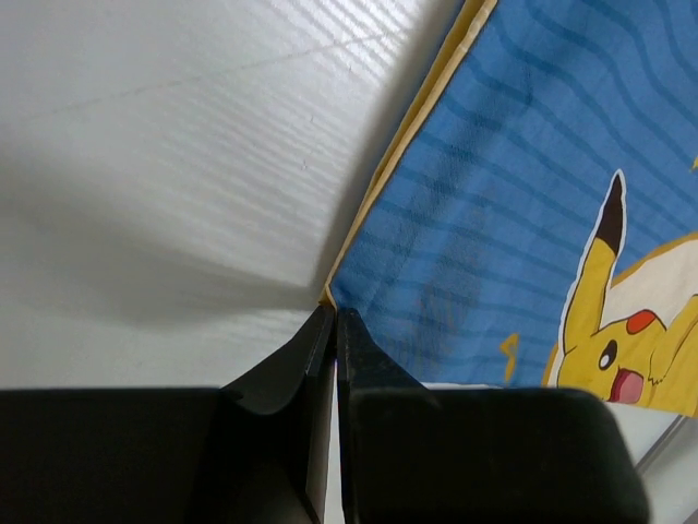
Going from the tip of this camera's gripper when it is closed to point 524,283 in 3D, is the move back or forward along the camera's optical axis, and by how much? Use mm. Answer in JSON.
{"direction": "forward", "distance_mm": 32}

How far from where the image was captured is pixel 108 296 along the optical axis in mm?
121

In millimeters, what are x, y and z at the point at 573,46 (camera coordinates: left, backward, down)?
(-71, -135, -71)

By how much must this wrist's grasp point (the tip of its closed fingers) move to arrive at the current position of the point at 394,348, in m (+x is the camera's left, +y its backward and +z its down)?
(-0.022, -0.010, 0.014)

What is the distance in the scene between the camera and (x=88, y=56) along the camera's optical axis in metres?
0.09

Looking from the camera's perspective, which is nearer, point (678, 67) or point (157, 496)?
point (157, 496)

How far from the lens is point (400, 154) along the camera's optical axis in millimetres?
128

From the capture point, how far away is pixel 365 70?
12.0 centimetres

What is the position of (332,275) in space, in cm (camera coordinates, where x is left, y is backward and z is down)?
(0.6, -13.8, 0.2)

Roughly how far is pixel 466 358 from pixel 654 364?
0.18 m

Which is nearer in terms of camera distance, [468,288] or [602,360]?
[468,288]

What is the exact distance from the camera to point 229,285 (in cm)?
13.5

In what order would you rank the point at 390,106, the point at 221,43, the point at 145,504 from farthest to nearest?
the point at 390,106 > the point at 221,43 > the point at 145,504

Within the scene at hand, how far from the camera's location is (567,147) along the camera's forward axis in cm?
15.7

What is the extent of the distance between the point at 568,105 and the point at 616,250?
0.306 feet

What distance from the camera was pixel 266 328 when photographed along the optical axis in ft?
0.49

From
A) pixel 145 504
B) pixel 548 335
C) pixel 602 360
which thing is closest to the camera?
pixel 145 504

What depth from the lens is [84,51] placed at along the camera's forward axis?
0.304 ft

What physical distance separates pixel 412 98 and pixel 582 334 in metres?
0.16

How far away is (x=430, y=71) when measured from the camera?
0.12 metres

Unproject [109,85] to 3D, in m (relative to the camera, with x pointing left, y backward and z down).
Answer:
(0.056, -0.097, -0.042)

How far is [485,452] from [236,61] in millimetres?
106

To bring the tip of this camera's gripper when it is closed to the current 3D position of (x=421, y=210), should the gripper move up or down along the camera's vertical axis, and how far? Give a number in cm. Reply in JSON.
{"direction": "up", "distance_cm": 3.5}

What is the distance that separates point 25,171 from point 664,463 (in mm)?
580

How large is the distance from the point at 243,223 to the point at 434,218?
62 mm

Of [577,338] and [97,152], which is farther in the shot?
[577,338]

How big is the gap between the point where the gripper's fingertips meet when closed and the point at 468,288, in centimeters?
5.4
